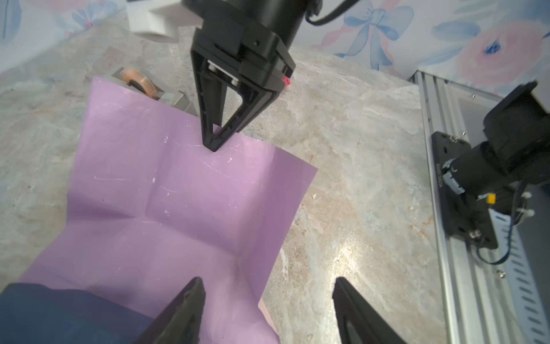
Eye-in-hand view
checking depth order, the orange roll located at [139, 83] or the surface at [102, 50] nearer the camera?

orange roll located at [139, 83]

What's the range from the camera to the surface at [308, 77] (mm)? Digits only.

421

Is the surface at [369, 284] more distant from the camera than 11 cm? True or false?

true

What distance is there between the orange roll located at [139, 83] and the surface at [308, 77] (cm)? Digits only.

31.6

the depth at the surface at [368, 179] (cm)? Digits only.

31.2

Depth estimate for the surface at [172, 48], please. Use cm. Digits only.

40.5

